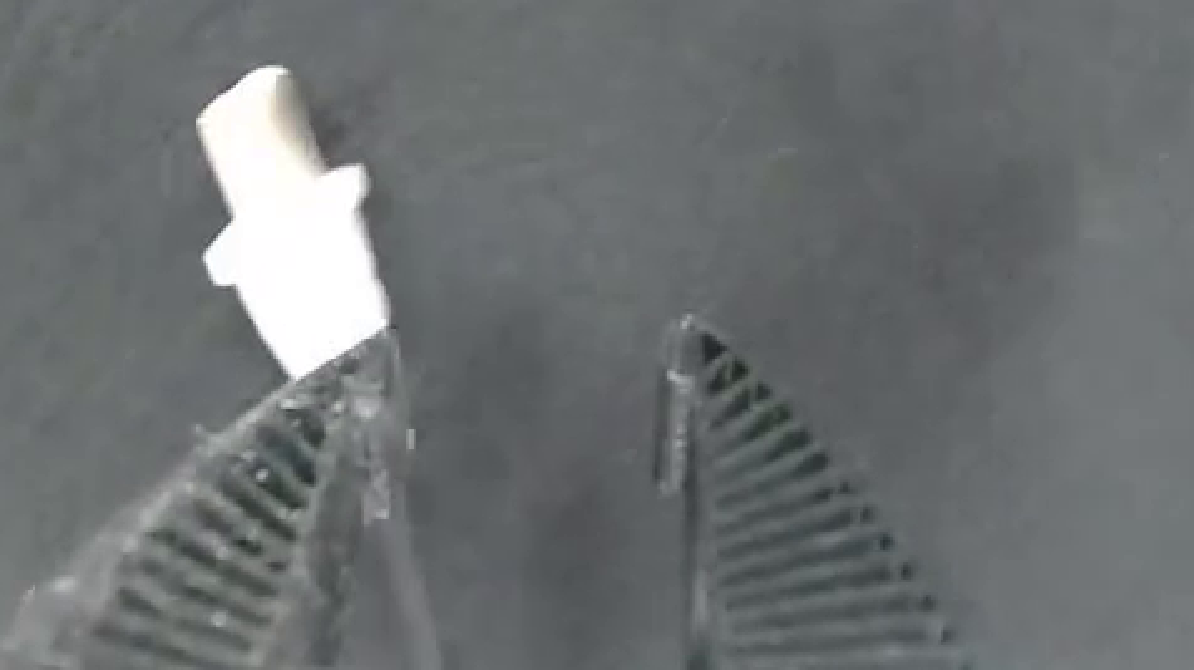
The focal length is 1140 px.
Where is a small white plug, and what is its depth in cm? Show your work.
Location: (294, 239)
Edge pixels: (214, 279), (361, 166)
Apparent span = √((361 - 214)² + (279 - 166)²) = 185 px
True span ≈ 2.4 cm
Depth = focal length · true span / apparent span = 1140 · 2.4 / 185 = 14.8 cm
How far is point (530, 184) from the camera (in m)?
0.158
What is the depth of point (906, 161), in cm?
17.3
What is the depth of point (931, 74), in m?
0.173
